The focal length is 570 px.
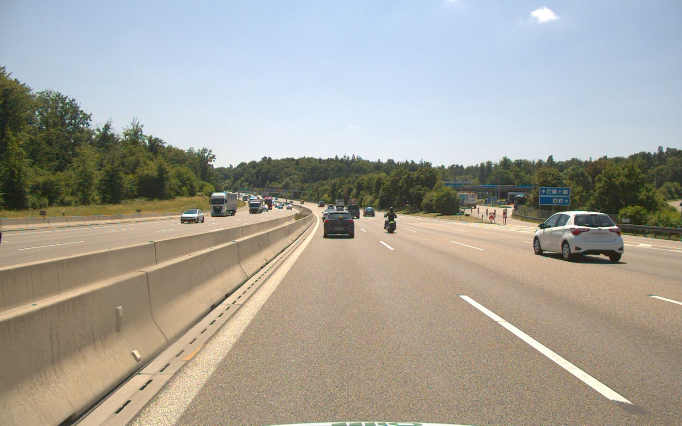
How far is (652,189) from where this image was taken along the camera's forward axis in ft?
194

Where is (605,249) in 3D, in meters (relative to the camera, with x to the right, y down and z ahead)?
(7.24, 1.06, 16.02)

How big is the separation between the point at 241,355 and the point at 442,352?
2130 millimetres

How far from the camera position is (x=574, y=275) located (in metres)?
13.5

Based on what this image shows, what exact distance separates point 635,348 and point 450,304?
3.35 meters

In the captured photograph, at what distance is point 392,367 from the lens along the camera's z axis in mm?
5575

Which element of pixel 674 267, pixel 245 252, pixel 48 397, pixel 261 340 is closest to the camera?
pixel 48 397

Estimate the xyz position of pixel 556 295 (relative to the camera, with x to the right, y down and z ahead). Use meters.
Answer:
(3.77, 1.48, 10.33)

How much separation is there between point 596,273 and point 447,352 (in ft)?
29.7

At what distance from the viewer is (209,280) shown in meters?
9.22

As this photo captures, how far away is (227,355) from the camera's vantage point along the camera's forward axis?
237 inches

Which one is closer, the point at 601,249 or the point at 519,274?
the point at 519,274

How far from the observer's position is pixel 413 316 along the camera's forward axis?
8.44 m

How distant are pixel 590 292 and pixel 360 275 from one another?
16.4ft

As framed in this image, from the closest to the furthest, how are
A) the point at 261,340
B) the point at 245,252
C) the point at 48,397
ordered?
the point at 48,397 → the point at 261,340 → the point at 245,252

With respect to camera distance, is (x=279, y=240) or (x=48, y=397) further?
(x=279, y=240)

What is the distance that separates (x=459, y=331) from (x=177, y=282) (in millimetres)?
3667

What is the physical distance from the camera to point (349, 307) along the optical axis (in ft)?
29.8

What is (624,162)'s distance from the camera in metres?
62.6

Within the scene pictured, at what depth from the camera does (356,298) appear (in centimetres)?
1000

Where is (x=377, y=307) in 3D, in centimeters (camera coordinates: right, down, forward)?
(48, 148, 907)

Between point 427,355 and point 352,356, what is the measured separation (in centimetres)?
79

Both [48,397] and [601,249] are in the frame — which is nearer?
[48,397]
